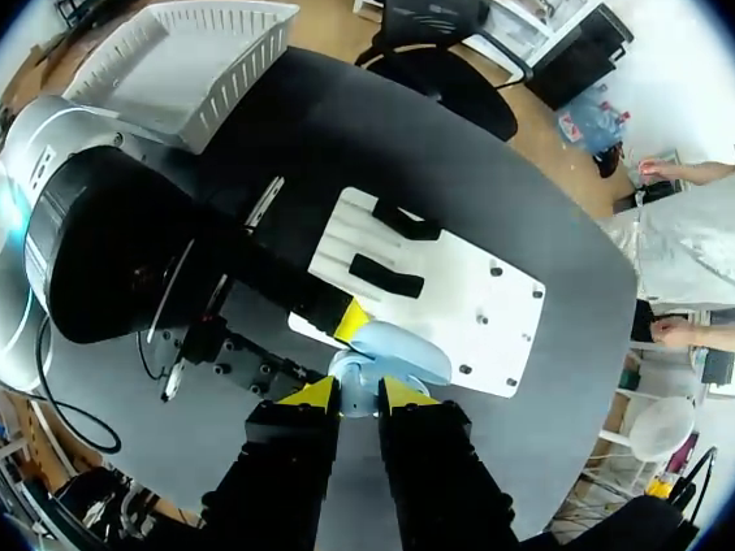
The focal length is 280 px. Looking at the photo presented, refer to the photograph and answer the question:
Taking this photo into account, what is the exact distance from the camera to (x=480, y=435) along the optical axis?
29.6cm

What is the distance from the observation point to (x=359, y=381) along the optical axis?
0.373 feet

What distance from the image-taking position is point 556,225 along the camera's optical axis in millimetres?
351

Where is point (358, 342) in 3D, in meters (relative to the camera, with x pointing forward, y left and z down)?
(0.112, 0.004, 0.028)

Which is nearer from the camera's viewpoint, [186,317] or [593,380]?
[186,317]

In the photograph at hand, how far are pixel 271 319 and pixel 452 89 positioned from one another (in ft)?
3.081

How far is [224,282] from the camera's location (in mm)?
120

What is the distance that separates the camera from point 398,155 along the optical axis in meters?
0.306

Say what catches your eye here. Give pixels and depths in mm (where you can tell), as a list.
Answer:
- box [182,56]
- pale blue case [396,350]: 112 mm
- white board [488,304]: 304 mm

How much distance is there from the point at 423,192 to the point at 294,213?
0.148 metres

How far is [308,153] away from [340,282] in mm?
150

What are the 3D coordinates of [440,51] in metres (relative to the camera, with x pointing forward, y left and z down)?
(0.781, -0.282, -0.879)

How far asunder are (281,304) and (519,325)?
30.8cm

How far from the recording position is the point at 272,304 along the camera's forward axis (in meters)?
0.262

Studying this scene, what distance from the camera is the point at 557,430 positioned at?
32.7cm

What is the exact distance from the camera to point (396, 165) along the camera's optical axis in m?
0.304

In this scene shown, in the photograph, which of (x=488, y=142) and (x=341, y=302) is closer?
(x=341, y=302)

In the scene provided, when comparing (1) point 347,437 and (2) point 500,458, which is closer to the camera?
(1) point 347,437
